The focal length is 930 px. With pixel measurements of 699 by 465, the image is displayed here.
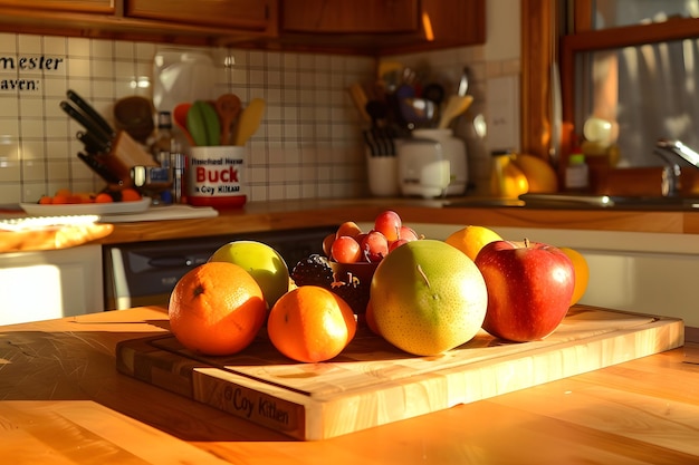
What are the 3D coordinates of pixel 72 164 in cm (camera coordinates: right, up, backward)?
(-96, 24, -322)

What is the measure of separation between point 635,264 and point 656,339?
1.44 m

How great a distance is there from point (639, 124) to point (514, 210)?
752 millimetres

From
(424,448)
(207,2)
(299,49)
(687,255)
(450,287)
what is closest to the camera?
(424,448)

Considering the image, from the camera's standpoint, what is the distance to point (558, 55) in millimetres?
3408

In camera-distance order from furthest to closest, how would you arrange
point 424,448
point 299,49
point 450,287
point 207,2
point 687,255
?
point 299,49 > point 207,2 > point 687,255 > point 450,287 > point 424,448

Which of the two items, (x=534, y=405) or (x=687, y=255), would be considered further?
(x=687, y=255)

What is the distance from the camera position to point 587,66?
338 centimetres

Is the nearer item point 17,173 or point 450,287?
point 450,287

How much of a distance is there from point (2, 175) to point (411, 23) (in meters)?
1.54

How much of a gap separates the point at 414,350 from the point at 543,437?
21cm

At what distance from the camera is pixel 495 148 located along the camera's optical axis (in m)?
3.54

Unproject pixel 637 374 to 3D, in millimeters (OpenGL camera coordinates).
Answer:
(313, -154, -1015)

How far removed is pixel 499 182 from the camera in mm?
3400

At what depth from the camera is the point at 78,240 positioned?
2.51 meters

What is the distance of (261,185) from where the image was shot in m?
3.67

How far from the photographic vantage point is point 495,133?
353 centimetres

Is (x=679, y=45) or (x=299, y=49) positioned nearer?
(x=679, y=45)

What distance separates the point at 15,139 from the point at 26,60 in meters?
0.27

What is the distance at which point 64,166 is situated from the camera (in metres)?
3.21

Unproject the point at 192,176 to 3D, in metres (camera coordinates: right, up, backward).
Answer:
(-0.55, 0.19, -3.26)

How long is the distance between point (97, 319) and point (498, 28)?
246 cm

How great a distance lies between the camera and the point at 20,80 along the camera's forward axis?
3102 mm
